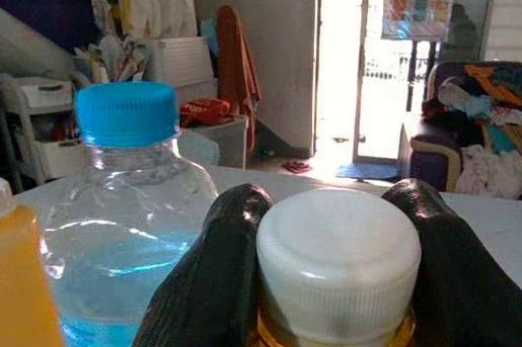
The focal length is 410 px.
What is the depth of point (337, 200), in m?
0.076
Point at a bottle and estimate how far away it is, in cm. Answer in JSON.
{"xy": [128, 220], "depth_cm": 12.8}
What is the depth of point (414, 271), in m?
0.065
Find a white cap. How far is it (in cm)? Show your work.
Pixel: (340, 250)
Opposite edges: (263, 275), (416, 275)
Size in pixels = 416 - 263 = 153 px
Real size ~ 2.4 cm
Depth = focal length * real size / size in pixels = 410 * 2.4 / 153 = 6.4 cm
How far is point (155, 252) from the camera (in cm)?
12.8
